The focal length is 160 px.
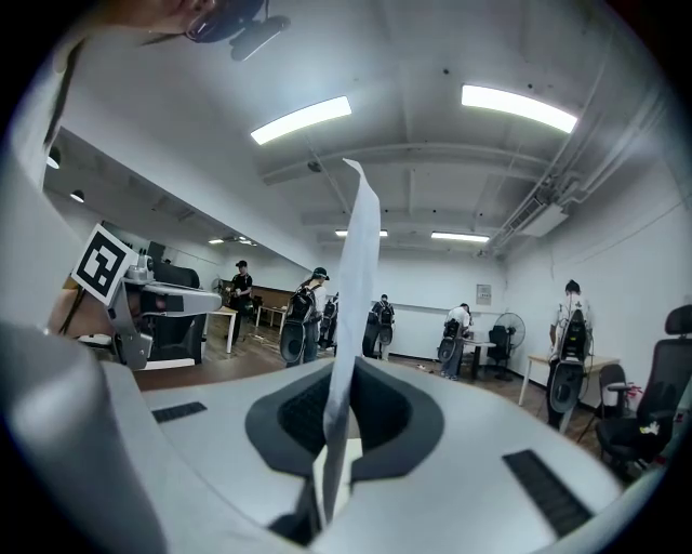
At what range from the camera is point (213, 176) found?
1.954 metres

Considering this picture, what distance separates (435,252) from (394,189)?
90.87 inches

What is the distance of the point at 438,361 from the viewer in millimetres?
3734

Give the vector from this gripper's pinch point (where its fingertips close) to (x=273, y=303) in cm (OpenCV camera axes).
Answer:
(-280.9, 91.6, 560.9)

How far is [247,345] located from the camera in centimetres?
299.3

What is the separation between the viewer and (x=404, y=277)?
4467 millimetres

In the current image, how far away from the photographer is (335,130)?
1.948 m

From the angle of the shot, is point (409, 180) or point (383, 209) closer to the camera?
point (409, 180)

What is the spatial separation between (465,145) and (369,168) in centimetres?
148.2

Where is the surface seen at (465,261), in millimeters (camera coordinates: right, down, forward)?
(3234, -449, 3948)

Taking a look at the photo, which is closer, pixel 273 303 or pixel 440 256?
pixel 440 256

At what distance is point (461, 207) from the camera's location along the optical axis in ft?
9.361

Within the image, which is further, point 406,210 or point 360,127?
point 406,210

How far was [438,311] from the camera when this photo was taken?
4.035 m

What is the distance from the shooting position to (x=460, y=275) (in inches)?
155.61

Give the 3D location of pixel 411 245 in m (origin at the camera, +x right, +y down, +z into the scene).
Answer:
(1.691, -0.875, 4.193)

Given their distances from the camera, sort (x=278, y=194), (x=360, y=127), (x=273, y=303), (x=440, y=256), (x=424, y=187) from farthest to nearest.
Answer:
(x=273, y=303) → (x=440, y=256) → (x=278, y=194) → (x=424, y=187) → (x=360, y=127)

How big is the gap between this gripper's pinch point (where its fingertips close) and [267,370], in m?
0.814

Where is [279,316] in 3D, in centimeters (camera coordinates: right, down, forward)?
(-252.7, 142.5, 561.3)

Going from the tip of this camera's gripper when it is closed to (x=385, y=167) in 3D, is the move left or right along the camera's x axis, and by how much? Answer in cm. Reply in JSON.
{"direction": "right", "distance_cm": 59.7}

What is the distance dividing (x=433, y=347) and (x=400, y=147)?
4.507 metres

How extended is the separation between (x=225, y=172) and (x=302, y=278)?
151.19 inches

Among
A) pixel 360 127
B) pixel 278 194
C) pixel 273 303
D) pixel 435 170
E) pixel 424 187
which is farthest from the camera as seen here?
pixel 273 303

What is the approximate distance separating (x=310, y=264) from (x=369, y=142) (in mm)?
3763

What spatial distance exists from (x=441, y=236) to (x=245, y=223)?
153.11 inches

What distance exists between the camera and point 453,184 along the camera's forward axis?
7.840 feet

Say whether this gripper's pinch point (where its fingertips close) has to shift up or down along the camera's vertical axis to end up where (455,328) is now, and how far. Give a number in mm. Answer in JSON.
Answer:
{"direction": "down", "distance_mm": 902}
